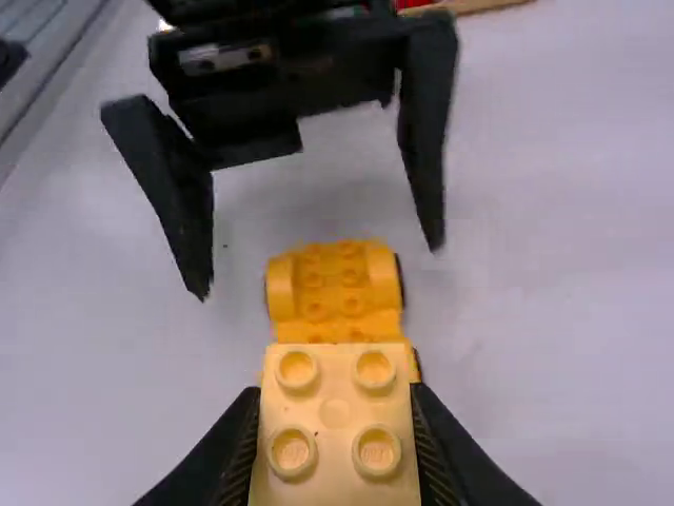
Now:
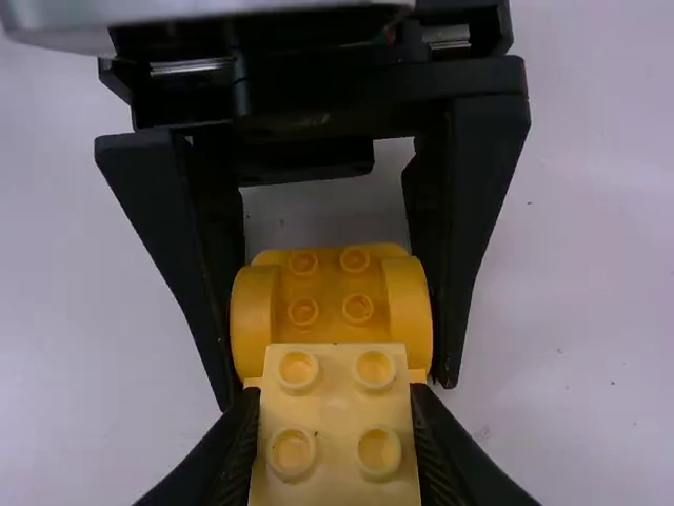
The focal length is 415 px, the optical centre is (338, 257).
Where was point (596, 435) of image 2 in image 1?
[561, 343]
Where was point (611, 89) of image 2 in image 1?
[536, 130]
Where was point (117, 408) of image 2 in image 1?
[217, 374]
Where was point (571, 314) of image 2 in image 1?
[531, 272]
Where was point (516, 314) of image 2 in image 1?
[492, 277]
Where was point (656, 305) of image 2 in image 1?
[589, 258]
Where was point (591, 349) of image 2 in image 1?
[548, 291]
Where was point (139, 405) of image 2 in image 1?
[233, 370]
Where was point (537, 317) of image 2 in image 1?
[507, 277]
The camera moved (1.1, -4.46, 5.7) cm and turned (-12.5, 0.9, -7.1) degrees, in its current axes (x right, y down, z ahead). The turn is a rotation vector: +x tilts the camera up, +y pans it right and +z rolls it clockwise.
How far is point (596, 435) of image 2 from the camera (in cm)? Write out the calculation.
In image 1: (561, 343)
Lens distortion: small
Corrected for the turn = (561, 343) rotated by (12.5, -0.9, 7.1) degrees = (540, 277)
Parallax in y = 277 - 435 = -158 px
Pixels from centre = 277 - 257 = 20 px
Depth = (focal length * move down - pixels from centre * move ahead) / parallax = (415 * (-4.46) - 20 * 5.7) / (-158) = (-1850.9 - 114) / (-158) = -1964.9 / (-158) = 12.4 cm
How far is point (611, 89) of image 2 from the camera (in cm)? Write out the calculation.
In image 1: (536, 130)
Lens distortion: small
Corrected for the turn = (536, 130) rotated by (12.5, -0.9, 7.1) degrees = (567, 52)
Parallax in x = 567 - 611 = -44 px
Pixels from centre = 567 - 338 = 229 px
Depth = (focal length * move right - pixels from centre * move ahead) / parallax = (415 * 1.1 - 229 * 5.7) / (-44) = (456.5 - 1305.3) / (-44) = -848.8 / (-44) = 19.3 cm
